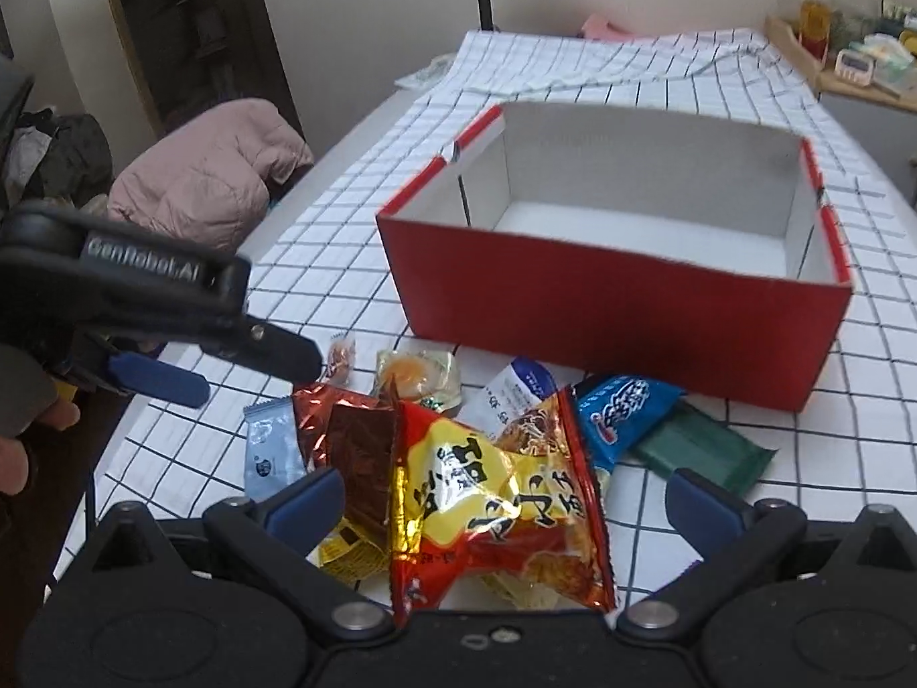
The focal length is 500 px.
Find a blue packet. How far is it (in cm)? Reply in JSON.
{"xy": [619, 413], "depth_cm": 26.2}
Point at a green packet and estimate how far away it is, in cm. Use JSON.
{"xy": [704, 445], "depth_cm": 27.1}
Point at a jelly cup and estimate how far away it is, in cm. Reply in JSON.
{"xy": [418, 378], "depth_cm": 30.4}
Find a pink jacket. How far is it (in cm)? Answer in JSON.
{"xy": [210, 175], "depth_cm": 90.7}
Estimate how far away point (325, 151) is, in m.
1.338
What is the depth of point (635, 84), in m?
0.748
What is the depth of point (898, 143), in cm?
69.9
